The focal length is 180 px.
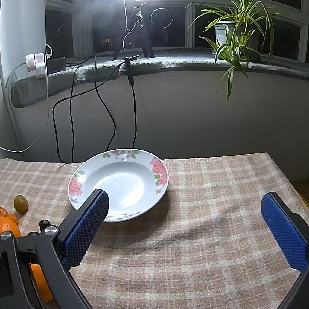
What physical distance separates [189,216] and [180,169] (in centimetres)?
11.9

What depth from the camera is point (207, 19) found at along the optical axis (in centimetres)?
87.1

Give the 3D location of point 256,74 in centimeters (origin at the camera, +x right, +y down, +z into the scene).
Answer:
(26.1, -20.8, 39.4)

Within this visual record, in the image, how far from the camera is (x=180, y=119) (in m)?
0.484

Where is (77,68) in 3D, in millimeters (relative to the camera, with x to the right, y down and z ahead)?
(-219, -225, 431)

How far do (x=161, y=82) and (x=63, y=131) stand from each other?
33.5 cm

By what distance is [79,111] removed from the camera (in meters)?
0.490

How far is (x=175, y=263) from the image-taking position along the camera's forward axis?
0.681ft

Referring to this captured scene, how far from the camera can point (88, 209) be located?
0.305 ft

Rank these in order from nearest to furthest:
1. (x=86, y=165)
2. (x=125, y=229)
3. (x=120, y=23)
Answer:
(x=125, y=229), (x=86, y=165), (x=120, y=23)

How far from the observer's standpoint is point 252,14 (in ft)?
1.116

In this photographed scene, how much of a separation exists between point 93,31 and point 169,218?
1.260 m

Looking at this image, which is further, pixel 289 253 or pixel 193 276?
pixel 193 276

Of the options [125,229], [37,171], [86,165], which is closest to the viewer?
[125,229]

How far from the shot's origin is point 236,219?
24.8 cm

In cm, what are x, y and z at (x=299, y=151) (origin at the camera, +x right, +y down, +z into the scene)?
(51.8, -0.2, 51.3)

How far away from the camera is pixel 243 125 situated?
0.480 m

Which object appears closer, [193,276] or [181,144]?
[193,276]

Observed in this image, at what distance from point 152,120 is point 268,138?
36.3cm

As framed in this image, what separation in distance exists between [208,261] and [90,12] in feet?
4.478

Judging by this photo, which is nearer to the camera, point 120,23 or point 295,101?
point 295,101

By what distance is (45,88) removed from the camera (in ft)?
1.471

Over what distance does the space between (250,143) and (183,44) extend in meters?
0.850
